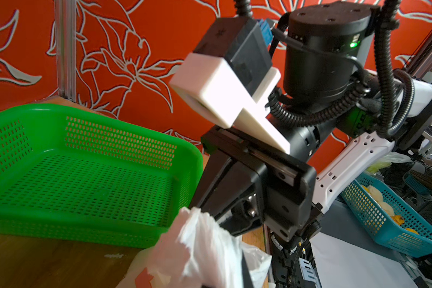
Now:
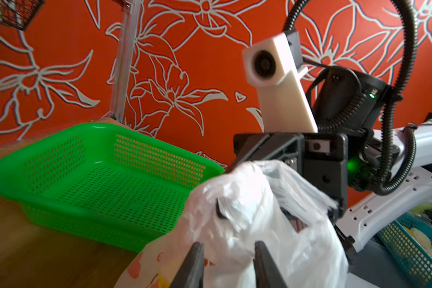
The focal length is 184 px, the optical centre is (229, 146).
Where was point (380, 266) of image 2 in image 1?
[342, 221]
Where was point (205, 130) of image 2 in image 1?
[174, 106]
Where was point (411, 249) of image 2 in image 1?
[367, 204]
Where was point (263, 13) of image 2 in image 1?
out of view
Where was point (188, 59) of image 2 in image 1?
[147, 25]
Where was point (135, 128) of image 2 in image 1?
[92, 108]
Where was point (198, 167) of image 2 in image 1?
[168, 148]
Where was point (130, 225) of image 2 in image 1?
[92, 219]
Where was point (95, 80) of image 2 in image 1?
[30, 50]
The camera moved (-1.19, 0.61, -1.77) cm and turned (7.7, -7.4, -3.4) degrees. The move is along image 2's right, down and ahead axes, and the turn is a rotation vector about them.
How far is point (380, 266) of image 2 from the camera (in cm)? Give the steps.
Same point in image 1: (342, 221)
Lens distortion: small, but non-square pixels can throw off triangulation
Depth by eye ≈ 56.6 cm
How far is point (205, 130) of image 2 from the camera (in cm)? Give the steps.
Same point in image 1: (174, 106)
Lens distortion: small
Corrected for the turn = (174, 106) rotated by (-7.7, 7.4, 3.4) degrees = (202, 130)
Disparity in x = 202 − 205 = -3 px, too small to triangulate
Depth by eye ≈ 70.7 cm
